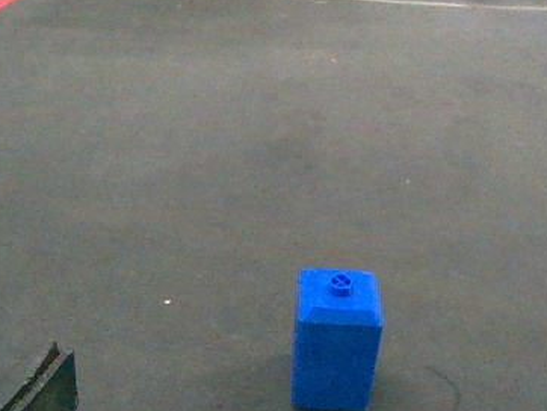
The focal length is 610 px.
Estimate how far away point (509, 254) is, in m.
0.50
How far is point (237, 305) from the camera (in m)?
0.43
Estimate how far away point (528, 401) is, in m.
0.36
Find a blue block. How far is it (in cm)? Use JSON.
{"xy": [337, 330], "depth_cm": 31.7}
